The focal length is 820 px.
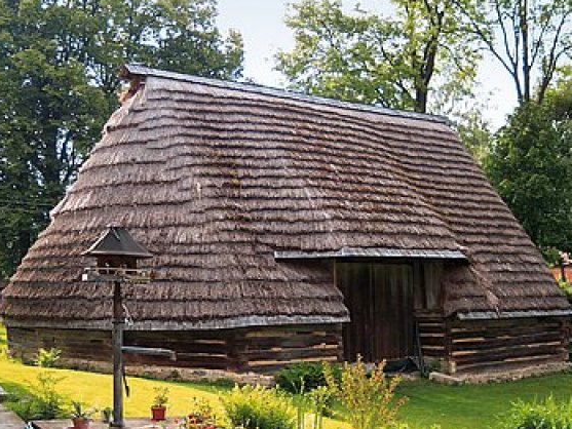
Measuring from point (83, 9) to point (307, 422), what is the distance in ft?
85.4

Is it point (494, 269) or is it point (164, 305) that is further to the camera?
point (494, 269)

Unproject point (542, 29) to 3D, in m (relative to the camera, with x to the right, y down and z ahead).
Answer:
(10.01, -7.23, 31.97)

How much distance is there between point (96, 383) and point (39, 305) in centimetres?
450

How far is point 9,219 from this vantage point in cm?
2880

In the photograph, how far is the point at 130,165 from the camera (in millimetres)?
15883

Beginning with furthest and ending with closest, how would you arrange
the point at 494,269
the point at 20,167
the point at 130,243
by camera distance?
the point at 20,167, the point at 494,269, the point at 130,243

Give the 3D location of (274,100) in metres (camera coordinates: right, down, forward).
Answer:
(-0.26, -2.61, 18.72)

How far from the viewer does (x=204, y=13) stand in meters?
35.1

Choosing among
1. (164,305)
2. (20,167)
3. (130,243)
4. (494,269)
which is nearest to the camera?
(130,243)

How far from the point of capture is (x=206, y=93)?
17.4 metres

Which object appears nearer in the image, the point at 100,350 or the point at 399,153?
the point at 100,350

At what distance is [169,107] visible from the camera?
16470 mm

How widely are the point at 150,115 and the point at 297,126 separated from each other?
3.25m

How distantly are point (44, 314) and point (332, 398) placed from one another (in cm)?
604

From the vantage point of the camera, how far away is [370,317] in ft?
54.7

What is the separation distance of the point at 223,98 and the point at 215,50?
17739 millimetres

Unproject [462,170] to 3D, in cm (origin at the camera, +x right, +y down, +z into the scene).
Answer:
(445, -110, 2067)

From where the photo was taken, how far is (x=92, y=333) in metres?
14.8

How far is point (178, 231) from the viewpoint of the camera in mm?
14516

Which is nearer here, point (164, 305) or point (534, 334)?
point (164, 305)

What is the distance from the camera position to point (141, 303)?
45.5ft

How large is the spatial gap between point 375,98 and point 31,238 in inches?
549
